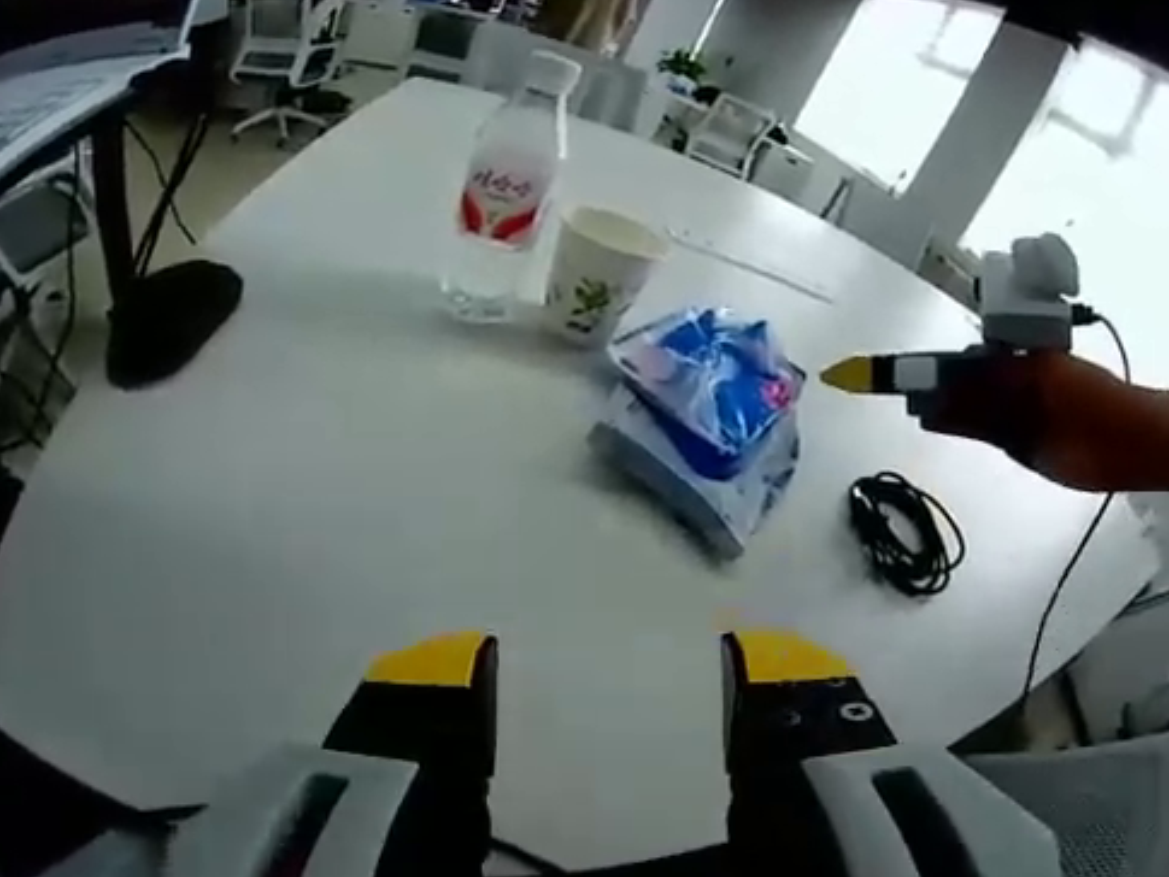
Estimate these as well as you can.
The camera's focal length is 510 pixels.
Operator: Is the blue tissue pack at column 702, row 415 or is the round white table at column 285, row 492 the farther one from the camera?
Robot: blue tissue pack
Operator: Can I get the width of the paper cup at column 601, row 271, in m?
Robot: 0.056
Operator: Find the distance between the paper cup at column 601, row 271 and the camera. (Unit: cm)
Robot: 30.1
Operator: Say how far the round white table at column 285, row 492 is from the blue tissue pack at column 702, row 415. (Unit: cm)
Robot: 22.3
